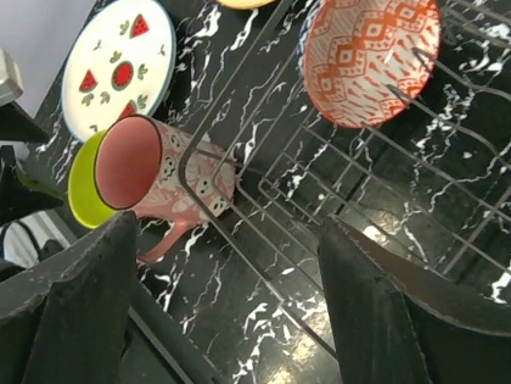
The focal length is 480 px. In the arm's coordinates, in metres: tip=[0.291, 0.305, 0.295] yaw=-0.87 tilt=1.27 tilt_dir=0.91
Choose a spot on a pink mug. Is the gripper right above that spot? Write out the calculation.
Pink mug: at (141, 150)
Going straight down, the gripper lands at: (431, 282)
Gap right in the image ≈ -0.205 m
Gap up in the image ≈ 0.119 m
Image right, in the arm's axes = (cos(yaw), sin(yaw)) = (cos(-0.87), sin(-0.87)) = (0.645, -0.764)
Image up, in the arm's axes = (-sin(yaw), cos(yaw)) = (0.764, 0.645)
Move = gap right × image right + gap up × image up = -0.205 × (0.645, -0.764) + 0.119 × (0.764, 0.645) = (-0.041, 0.233) m
New position = tip + move = (0.291, 0.305) + (-0.041, 0.233) = (0.250, 0.538) m
Length of the move = √((-0.041)² + 0.233²) = 0.237 m
Lined up (within 0.02 m)? 0.237 ≥ 0.02, so no
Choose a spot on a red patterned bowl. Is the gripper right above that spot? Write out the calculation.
Red patterned bowl: at (374, 42)
Going straight down, the gripper lands at: (431, 282)
Gap right in the image ≈ -0.007 m
Gap up in the image ≈ 0.192 m
Image right, in the arm's axes = (cos(yaw), sin(yaw)) = (cos(-0.87), sin(-0.87)) = (0.645, -0.764)
Image up, in the arm's axes = (-sin(yaw), cos(yaw)) = (0.764, 0.645)
Move = gap right × image right + gap up × image up = -0.007 × (0.645, -0.764) + 0.192 × (0.764, 0.645) = (0.142, 0.129) m
New position = tip + move = (0.291, 0.305) + (0.142, 0.129) = (0.433, 0.434) m
Length of the move = √(0.142² + 0.129²) = 0.192 m
Lined up (within 0.02 m)? 0.192 ≥ 0.02, so no
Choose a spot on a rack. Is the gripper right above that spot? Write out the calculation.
Rack: at (479, 184)
Going straight down, the gripper lands at: (431, 282)
Gap right in the image ≈ 0.046 m
Gap up in the image ≈ 0.070 m
Image right, in the arm's axes = (cos(yaw), sin(yaw)) = (cos(-0.87), sin(-0.87)) = (0.645, -0.764)
Image up, in the arm's axes = (-sin(yaw), cos(yaw)) = (0.764, 0.645)
Move = gap right × image right + gap up × image up = 0.046 × (0.645, -0.764) + 0.070 × (0.764, 0.645) = (0.083, 0.010) m
New position = tip + move = (0.291, 0.305) + (0.083, 0.010) = (0.374, 0.315) m
Length of the move = √(0.083² + 0.010²) = 0.084 m
Lined up (within 0.02 m)? 0.084 ≥ 0.02, so no
